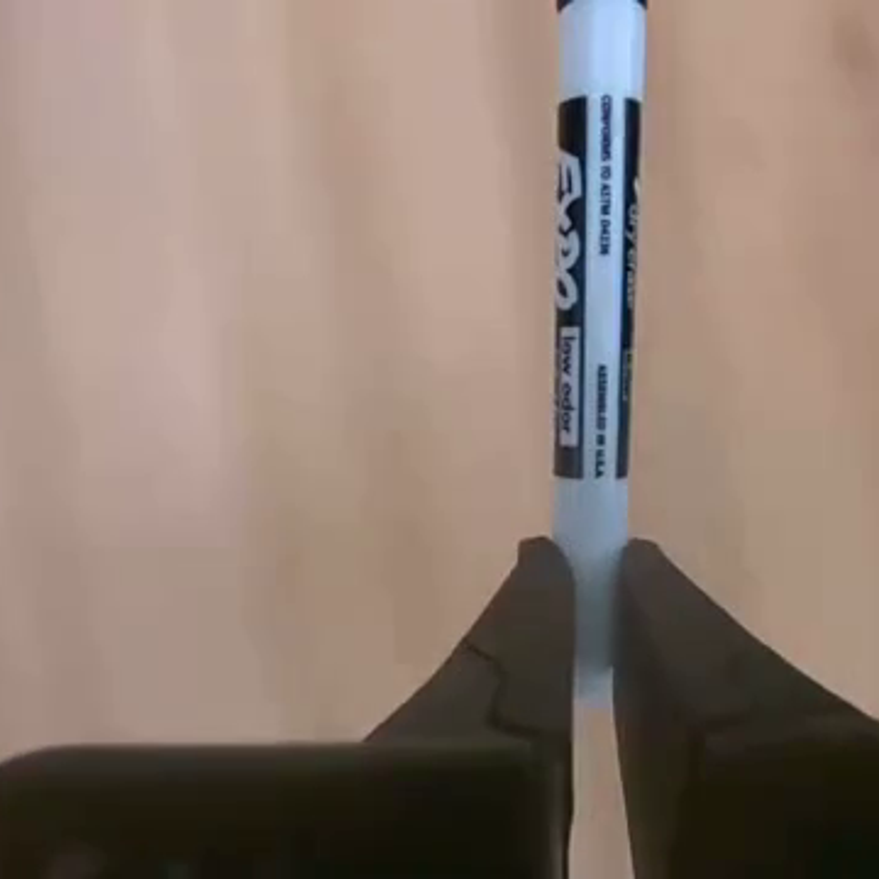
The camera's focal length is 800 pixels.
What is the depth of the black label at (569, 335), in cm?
9.6
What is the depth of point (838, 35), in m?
0.151
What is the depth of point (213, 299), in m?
0.145
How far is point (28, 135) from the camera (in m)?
0.142
